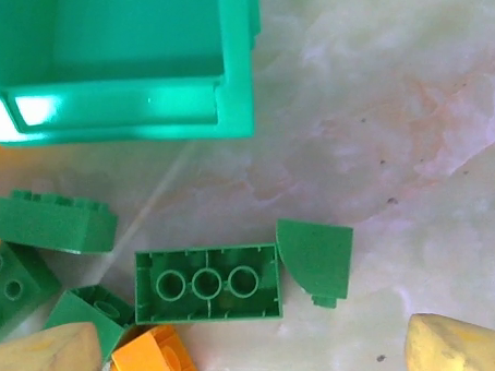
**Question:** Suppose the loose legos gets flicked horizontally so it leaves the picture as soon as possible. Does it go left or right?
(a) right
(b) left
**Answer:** b

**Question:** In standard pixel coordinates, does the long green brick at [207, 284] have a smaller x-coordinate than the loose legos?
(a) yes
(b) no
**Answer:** b

